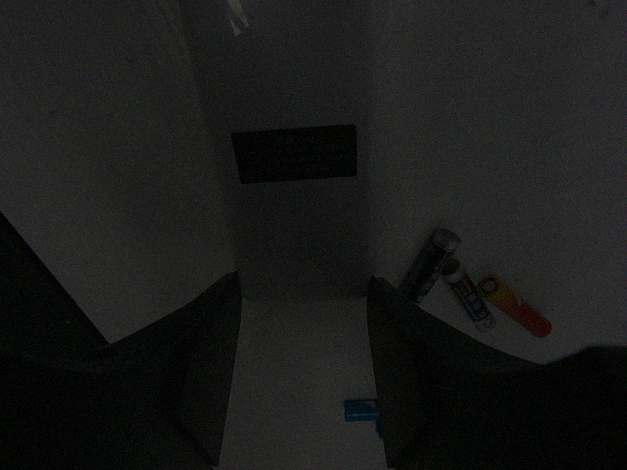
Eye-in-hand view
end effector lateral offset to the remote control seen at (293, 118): Left: 2mm.
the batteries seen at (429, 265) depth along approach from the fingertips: 9mm.
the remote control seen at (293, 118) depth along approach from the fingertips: 14mm.
